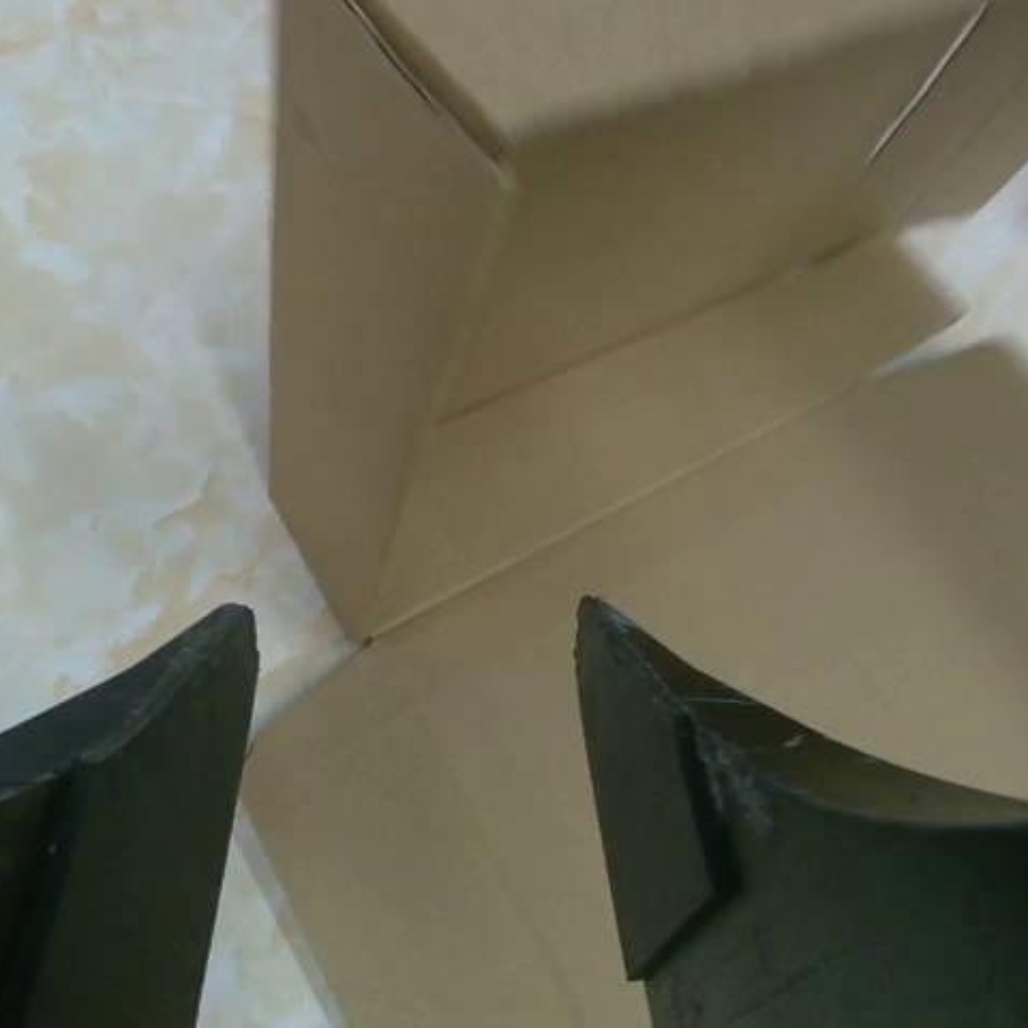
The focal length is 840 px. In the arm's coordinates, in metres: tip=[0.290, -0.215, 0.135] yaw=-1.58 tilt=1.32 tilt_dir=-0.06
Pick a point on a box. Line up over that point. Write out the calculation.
Box: pixel (692, 455)
Going straight down, the gripper lands at: (335, 743)
Gap right in the picture ≈ 0.133 m
Gap up in the picture ≈ 0.115 m
Picture right, in the arm's axes = (cos(yaw), sin(yaw)) = (cos(-1.58), sin(-1.58)) = (-0.009, -1.000)
Picture up, in the arm's axes = (-sin(yaw), cos(yaw)) = (1.000, -0.009)
Move = gap right × picture right + gap up × picture up = 0.133 × (-0.009, -1.000) + 0.115 × (1.000, -0.009) = (0.114, -0.134) m
Goal = tip + move = (0.290, -0.215) + (0.114, -0.134) = (0.404, -0.349) m
Length of the move = √(0.114² + (-0.134)²) = 0.176 m
Lined up to begin with (within 0.02 m)? 0.176 ≥ 0.02, so no
